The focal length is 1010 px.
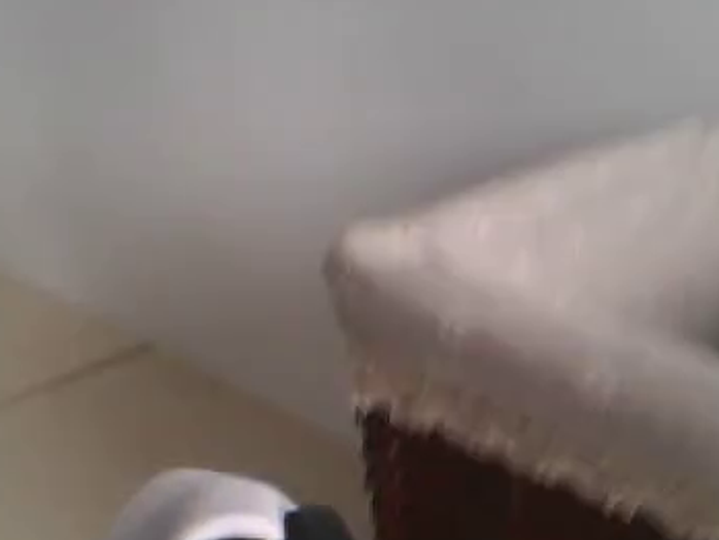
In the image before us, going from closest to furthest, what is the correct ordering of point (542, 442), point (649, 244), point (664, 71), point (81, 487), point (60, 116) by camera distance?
point (542, 442) → point (649, 244) → point (664, 71) → point (81, 487) → point (60, 116)

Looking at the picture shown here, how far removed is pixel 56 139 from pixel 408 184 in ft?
1.610

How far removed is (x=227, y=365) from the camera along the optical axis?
3.311 ft

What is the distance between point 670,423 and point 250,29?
2.046 ft

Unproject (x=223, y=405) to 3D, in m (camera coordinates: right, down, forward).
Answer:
(-0.132, 0.132, 0.977)

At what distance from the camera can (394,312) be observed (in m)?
0.336

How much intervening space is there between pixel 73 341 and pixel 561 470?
2.908ft

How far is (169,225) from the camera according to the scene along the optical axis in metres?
0.990

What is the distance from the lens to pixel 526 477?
0.342m

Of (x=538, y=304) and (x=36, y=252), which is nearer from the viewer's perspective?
(x=538, y=304)

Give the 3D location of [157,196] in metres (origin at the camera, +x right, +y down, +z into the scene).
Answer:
(-0.198, -0.072, 0.987)

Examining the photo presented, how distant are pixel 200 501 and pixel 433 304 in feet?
0.710

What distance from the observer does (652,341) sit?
0.287 meters

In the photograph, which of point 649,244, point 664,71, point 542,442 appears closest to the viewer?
point 542,442

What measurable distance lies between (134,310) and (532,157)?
1.814 feet

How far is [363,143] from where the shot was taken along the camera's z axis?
0.780 m

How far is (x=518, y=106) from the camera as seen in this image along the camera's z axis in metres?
0.679

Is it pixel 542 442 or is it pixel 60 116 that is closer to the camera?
pixel 542 442

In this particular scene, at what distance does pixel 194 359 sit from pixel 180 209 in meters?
0.171

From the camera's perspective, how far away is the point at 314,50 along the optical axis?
78.4 cm

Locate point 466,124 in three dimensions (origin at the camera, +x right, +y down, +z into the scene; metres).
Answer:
(0.073, -0.100, 0.711)

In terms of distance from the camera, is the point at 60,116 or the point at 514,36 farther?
the point at 60,116

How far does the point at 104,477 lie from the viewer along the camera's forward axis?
864 mm
